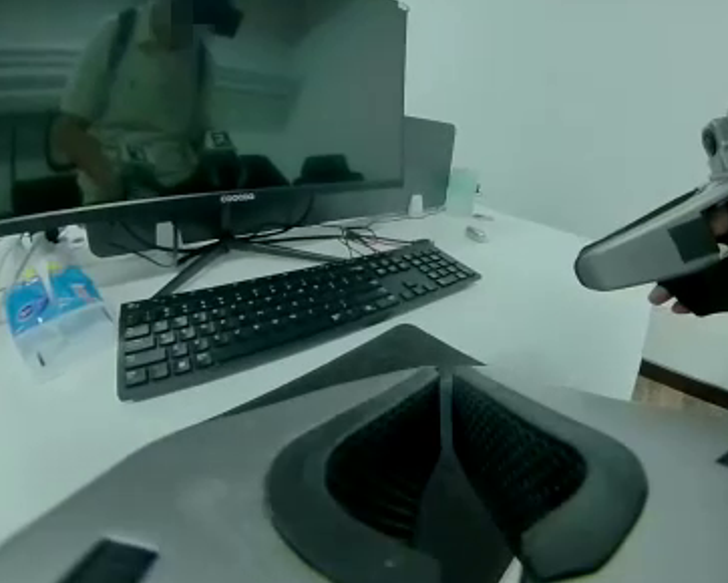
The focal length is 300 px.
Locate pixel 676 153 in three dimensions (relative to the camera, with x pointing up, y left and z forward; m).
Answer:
(0.480, -1.196, 0.694)

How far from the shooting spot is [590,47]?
31.14 inches

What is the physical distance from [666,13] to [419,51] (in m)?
1.439

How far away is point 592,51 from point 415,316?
4.745 ft

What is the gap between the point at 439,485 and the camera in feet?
0.614

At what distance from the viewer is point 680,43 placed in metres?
0.498

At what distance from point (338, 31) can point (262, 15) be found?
12.4 cm

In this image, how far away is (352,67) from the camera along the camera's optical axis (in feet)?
1.304

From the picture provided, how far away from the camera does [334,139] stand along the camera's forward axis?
43.1cm

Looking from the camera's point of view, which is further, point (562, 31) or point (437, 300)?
point (562, 31)

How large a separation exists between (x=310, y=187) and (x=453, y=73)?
5.071 ft

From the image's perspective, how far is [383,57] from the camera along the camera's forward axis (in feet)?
1.378

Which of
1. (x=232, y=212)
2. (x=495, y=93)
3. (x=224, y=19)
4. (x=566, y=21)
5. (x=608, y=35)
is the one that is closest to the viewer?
(x=224, y=19)

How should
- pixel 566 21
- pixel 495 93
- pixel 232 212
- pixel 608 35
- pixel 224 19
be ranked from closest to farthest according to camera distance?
1. pixel 224 19
2. pixel 232 212
3. pixel 608 35
4. pixel 566 21
5. pixel 495 93

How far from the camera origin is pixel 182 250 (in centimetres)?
45.7

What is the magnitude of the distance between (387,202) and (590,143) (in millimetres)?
1035

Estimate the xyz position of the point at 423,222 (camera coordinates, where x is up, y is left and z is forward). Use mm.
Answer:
(166, -141, 711)

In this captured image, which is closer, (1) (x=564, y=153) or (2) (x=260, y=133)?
(2) (x=260, y=133)

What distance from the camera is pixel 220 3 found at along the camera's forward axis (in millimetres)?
261

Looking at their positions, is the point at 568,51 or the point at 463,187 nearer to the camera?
the point at 463,187

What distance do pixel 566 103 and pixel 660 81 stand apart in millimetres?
433

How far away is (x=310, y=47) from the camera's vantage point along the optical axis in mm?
349

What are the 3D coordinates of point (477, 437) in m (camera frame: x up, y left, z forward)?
(-0.050, -0.035, 0.095)
